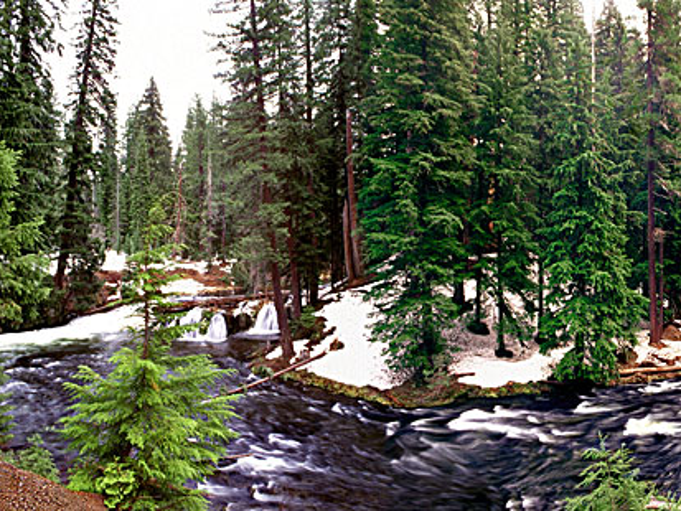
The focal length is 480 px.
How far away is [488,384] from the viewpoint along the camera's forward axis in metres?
17.2

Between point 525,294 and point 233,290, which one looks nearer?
point 525,294

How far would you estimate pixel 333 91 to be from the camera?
26549 mm

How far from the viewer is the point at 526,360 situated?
18615 millimetres

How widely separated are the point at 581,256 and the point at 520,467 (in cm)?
882

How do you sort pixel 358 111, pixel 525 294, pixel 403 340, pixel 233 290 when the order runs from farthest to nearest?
pixel 233 290 → pixel 358 111 → pixel 525 294 → pixel 403 340

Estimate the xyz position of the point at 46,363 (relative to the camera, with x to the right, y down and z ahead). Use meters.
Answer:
(-12.73, 4.74, 22.68)

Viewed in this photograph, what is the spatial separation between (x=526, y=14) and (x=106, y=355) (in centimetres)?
2560

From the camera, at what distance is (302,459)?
12549 mm

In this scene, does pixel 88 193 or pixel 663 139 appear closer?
pixel 663 139

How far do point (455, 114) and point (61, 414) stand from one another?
1653 cm

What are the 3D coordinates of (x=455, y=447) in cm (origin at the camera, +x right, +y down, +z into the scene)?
(324, 534, 1303)

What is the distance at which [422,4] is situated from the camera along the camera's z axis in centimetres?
1691

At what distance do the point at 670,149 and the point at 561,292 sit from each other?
872 cm

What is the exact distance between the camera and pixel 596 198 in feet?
54.6

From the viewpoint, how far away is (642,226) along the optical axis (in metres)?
21.8

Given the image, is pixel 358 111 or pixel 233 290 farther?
pixel 233 290

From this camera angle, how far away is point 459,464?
39.7 feet

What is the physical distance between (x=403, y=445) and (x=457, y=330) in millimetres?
8355

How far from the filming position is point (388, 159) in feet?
58.2

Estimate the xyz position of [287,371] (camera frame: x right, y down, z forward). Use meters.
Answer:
(-2.09, 4.81, 20.23)

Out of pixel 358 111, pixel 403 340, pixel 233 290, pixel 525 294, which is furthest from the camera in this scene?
pixel 233 290

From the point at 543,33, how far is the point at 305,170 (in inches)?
454
